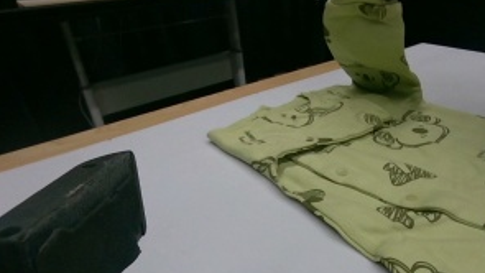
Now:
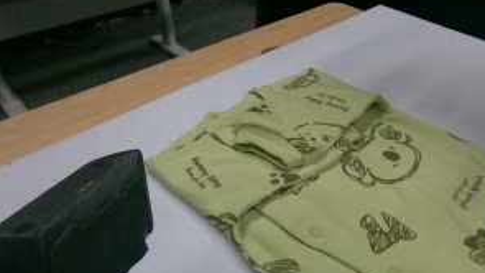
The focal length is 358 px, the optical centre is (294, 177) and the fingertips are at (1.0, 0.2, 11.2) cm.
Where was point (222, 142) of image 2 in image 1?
[271, 121]
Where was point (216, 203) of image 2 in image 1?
[259, 153]
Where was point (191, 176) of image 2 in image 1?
[242, 141]
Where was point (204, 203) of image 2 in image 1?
[250, 153]
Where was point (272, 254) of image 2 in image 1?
[303, 186]
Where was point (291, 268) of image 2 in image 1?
[318, 194]
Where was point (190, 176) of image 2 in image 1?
[241, 141]
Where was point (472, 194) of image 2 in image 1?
out of view
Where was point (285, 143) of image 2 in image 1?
[323, 122]
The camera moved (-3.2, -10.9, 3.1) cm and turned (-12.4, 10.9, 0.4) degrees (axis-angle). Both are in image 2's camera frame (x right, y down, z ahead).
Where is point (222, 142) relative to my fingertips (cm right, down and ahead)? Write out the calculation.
In image 1: (271, 121)
Lens distortion: small
Corrected for the turn = (271, 121) rotated by (12.4, -10.9, -0.4) degrees = (196, 34)
Disparity in y = 34 - 142 = -108 px
Pixels from centre = 34 - 177 = -143 px
Depth = (focal length * move down - pixels from centre * move ahead) / disparity = (358 * (-10.9) - (-143) * 3.1) / (-108) = (-3902.2 - (-443.3)) / (-108) = -3458.9 / (-108) = 32.0 cm
Right of the camera = (x - centre x) * depth / focal length = (222 - 294) * 32.0 / 358 = -6.4 cm
Down from the camera = (y - centre y) * depth / focal length = (142 - 177) * 32.0 / 358 = -3.1 cm
Offset = (right, down, depth) - fingertips = (-6.4, -3.1, 32.0) - (1.0, 0.2, 11.2) = (-7.4, -3.3, 20.8) cm
Between the fingers? no
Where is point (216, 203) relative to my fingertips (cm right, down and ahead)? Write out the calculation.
In image 1: (259, 153)
Lens distortion: small
Corrected for the turn = (259, 153) rotated by (12.4, -10.9, -0.4) degrees = (184, 70)
Disparity in y = 70 - 203 = -133 px
Pixels from centre = 70 - 177 = -107 px
Depth = (focal length * move down - pixels from centre * move ahead) / disparity = (358 * (-10.9) - (-107) * 3.1) / (-133) = (-3902.2 - (-331.7)) / (-133) = -3570.5 / (-133) = 26.8 cm
Right of the camera = (x - centre x) * depth / focal length = (216 - 294) * 26.8 / 358 = -5.8 cm
Down from the camera = (y - centre y) * depth / focal length = (203 - 177) * 26.8 / 358 = 1.9 cm
Offset = (right, down, depth) - fingertips = (-5.8, 1.9, 26.8) - (1.0, 0.2, 11.2) = (-6.8, 1.7, 15.6) cm
Between the fingers? no
